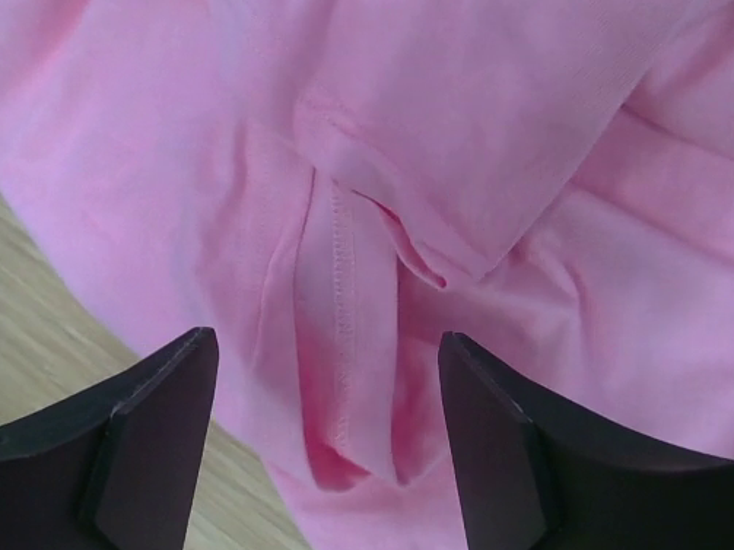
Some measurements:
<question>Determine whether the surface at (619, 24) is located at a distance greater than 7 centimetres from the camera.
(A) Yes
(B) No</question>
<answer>A</answer>
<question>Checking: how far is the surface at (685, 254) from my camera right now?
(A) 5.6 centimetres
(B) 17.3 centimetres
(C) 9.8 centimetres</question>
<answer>B</answer>
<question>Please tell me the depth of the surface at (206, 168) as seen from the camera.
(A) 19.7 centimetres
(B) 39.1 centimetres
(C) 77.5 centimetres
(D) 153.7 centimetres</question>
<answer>A</answer>
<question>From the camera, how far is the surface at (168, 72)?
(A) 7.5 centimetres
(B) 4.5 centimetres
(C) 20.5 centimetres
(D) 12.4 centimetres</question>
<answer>C</answer>
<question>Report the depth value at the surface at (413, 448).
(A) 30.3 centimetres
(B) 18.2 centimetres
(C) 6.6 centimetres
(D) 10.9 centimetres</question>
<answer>B</answer>
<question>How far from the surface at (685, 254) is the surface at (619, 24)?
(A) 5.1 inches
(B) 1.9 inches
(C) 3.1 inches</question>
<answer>C</answer>
